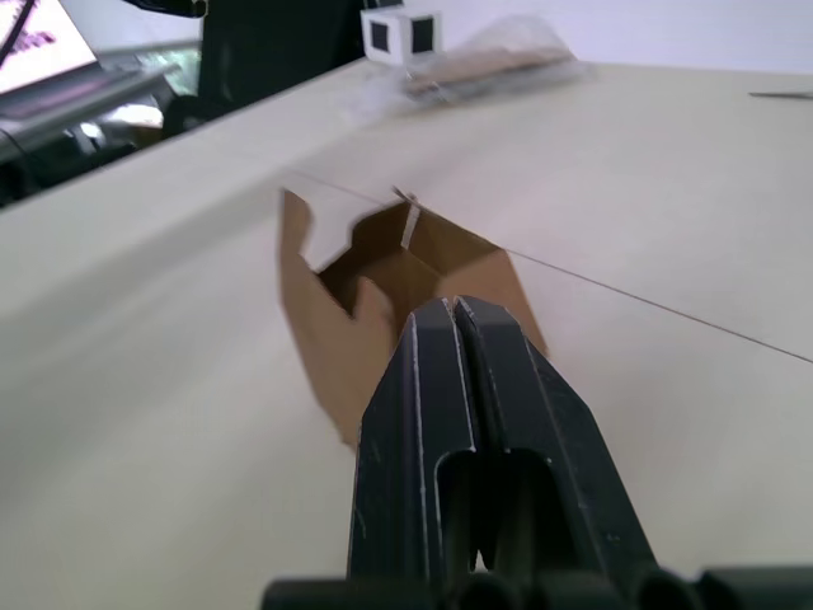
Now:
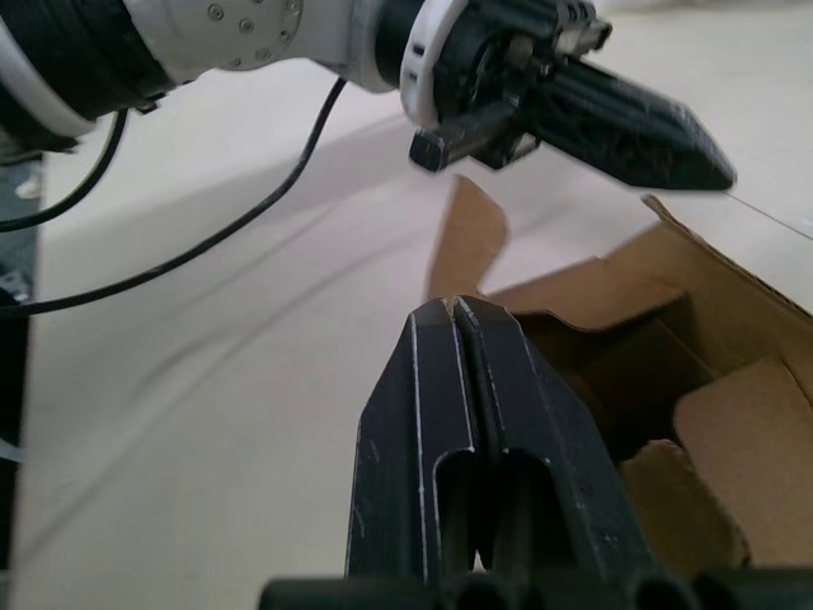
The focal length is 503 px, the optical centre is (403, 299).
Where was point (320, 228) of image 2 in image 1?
[150, 327]
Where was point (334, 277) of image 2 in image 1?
[165, 368]
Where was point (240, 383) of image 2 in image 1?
[74, 482]
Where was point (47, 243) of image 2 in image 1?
out of view
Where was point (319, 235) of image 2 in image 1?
[149, 334]
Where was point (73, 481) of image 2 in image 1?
out of view
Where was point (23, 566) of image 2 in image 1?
out of view
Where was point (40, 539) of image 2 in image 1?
out of view
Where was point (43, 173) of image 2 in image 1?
out of view
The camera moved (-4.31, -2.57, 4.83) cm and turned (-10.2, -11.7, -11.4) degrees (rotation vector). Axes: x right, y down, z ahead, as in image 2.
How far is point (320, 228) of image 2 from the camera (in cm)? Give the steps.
In image 1: (150, 327)
Lens distortion: small
Without the rotation = (150, 327) rotated by (10.2, 11.7, 11.4) degrees = (273, 201)
Shift in x = 273 - 320 = -47 px
Pixels from centre = 273 - 403 = -130 px
Depth = (focal length * move right - pixels from centre * move ahead) / shift = (503 * (-4.31) - (-130) * 4.83) / (-47) = (-2167.93 - (-627.9)) / (-47) = -1540.03 / (-47) = 32.8 cm
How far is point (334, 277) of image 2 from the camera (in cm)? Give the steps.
In image 1: (165, 368)
Lens distortion: small
Without the rotation = (165, 368) rotated by (10.2, 11.7, 11.4) degrees = (281, 241)
Shift in x = 281 - 334 = -53 px
Pixels from centre = 281 - 403 = -122 px
Depth = (focal length * move right - pixels from centre * move ahead) / shift = (503 * (-4.31) - (-122) * 4.83) / (-53) = (-2167.93 - (-589.26)) / (-53) = -1578.67 / (-53) = 29.8 cm
